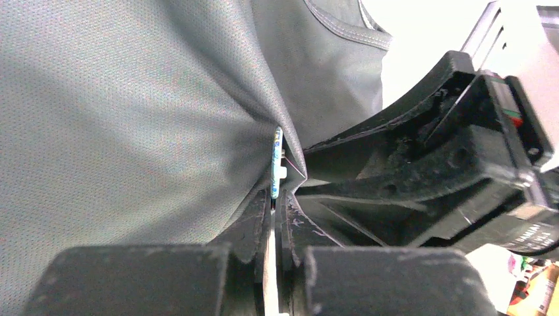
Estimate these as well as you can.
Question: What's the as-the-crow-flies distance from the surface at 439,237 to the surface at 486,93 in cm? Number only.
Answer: 6.9

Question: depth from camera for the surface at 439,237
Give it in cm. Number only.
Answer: 13.6

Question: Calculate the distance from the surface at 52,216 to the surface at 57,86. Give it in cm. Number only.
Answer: 5.9

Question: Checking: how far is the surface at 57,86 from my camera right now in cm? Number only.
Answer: 12.6

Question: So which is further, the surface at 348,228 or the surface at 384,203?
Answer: surface at 348,228

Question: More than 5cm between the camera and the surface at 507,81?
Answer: yep

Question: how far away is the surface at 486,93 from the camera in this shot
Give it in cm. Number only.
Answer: 11.7

